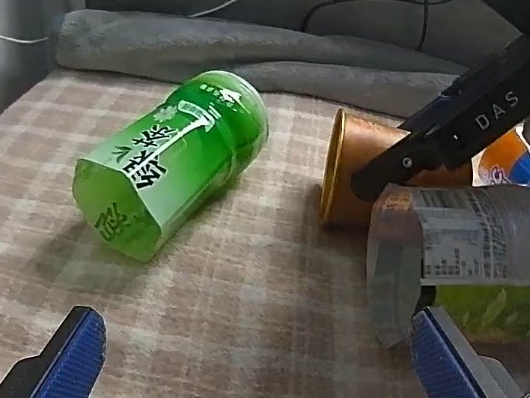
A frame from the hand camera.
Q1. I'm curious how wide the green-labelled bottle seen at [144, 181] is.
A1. 5.5 centimetres

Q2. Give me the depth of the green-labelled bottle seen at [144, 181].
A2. 20.8 centimetres

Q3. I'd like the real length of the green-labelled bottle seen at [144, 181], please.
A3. 12.3 centimetres

